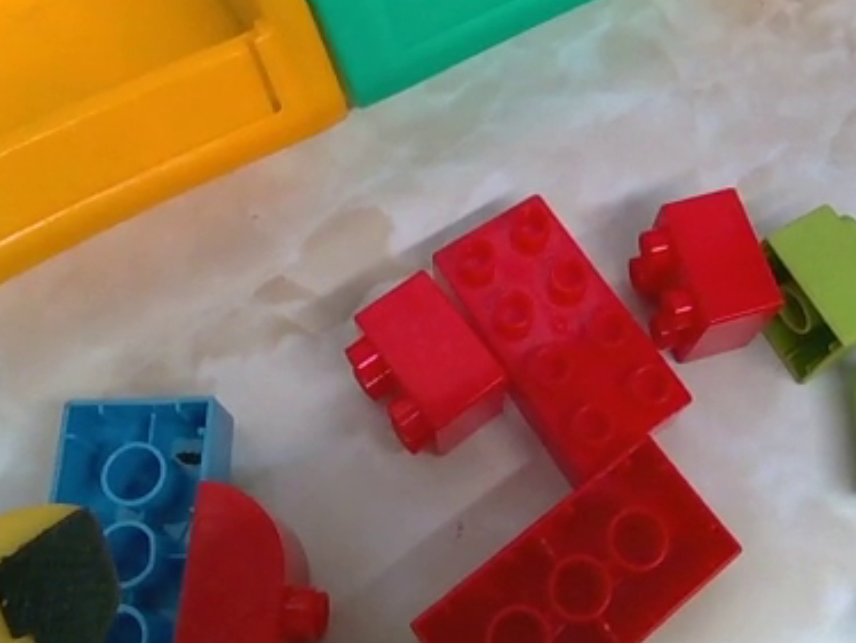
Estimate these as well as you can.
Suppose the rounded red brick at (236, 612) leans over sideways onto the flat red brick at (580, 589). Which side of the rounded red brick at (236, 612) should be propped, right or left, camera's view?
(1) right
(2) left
1
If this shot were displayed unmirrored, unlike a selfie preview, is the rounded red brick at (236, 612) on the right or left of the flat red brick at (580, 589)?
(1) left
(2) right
1
